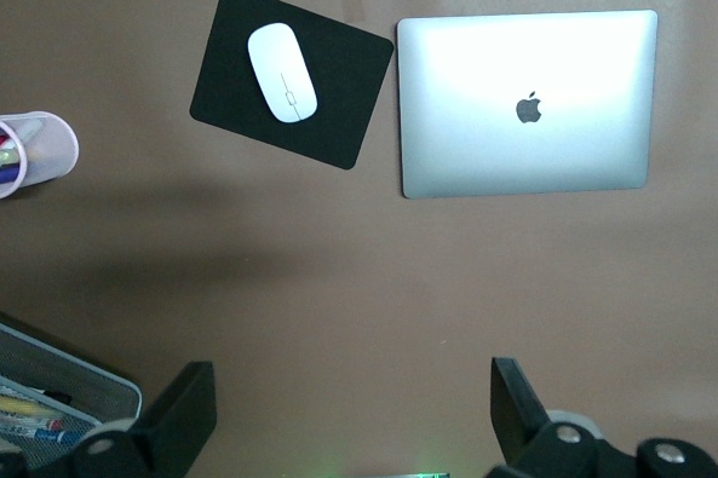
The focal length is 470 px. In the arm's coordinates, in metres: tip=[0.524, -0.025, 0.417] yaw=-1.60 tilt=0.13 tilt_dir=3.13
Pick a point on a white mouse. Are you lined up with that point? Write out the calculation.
White mouse: pixel (280, 69)
Going straight down, the gripper lands at: (375, 168)
Gap right in the image ~ -0.104 m
Gap up in the image ~ 0.118 m
Image right, in the arm's axes = (cos(yaw), sin(yaw)) = (cos(-1.60), sin(-1.60)) = (-0.029, -1.000)
Image up, in the arm's axes = (-sin(yaw), cos(yaw)) = (1.000, -0.029)
Move = gap right * image right + gap up * image up = -0.104 * (-0.029, -1.000) + 0.118 * (1.000, -0.029) = (0.121, 0.101) m
Goal = tip + move = (0.524, -0.025) + (0.121, 0.101) = (0.645, 0.076) m
Distance to move = sqrt(0.121**2 + 0.101**2) = 0.158 m
Lined up (within 0.02 m)? 0.158 >= 0.02, so no
